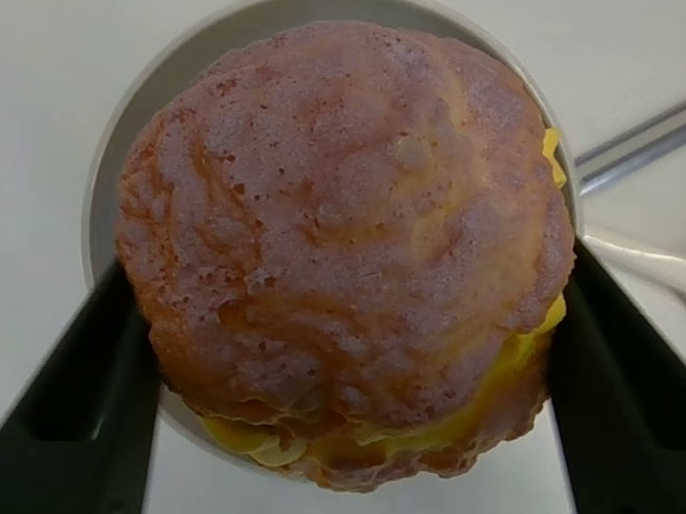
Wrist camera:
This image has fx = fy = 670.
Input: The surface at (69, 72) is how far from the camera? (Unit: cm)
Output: 22.2
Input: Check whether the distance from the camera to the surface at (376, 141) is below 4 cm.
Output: no
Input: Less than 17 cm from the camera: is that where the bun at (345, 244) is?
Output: yes
